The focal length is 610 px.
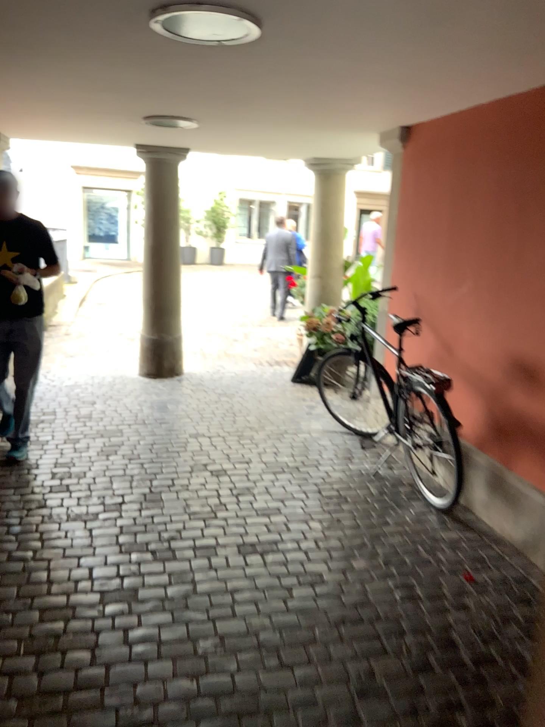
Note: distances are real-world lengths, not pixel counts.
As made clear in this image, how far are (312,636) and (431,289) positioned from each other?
2332 millimetres

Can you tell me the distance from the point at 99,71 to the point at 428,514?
273cm

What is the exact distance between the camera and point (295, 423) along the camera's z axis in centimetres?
469

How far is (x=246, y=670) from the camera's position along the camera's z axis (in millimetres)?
2021

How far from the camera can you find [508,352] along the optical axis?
3.03 m

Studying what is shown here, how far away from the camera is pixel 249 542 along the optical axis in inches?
113

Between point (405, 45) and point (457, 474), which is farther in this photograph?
point (457, 474)

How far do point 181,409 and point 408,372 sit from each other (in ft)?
6.78

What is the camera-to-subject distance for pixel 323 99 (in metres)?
3.13

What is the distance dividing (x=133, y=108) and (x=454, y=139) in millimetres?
1954

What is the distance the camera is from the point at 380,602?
8.03 feet

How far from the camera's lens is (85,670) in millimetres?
1974

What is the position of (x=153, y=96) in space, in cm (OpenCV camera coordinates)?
(-64, -141, 332)

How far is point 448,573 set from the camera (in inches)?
106

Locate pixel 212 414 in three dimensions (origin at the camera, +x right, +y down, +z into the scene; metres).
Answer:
(-0.46, 0.47, 4.82)

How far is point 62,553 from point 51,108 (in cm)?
275

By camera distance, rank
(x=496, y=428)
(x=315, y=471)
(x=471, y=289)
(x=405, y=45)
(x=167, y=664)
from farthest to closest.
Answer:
1. (x=315, y=471)
2. (x=471, y=289)
3. (x=496, y=428)
4. (x=405, y=45)
5. (x=167, y=664)

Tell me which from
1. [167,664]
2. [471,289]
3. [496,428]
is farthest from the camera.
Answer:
[471,289]

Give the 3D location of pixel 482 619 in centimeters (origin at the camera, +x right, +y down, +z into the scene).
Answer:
(82, 102, 236)

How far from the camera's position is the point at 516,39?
6.78 ft

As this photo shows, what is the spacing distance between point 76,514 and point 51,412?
1.75 metres

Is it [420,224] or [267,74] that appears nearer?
[267,74]

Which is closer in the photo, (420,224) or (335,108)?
(335,108)
